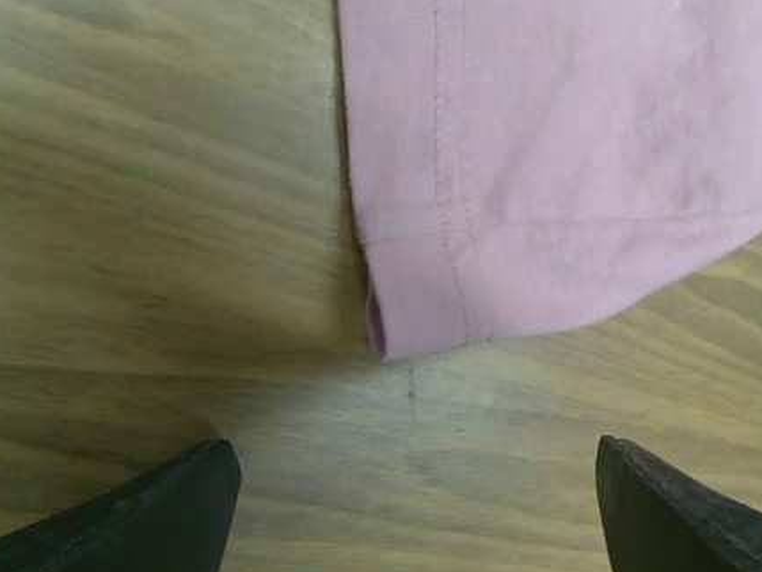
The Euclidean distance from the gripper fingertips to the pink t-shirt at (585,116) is 0.085 m.
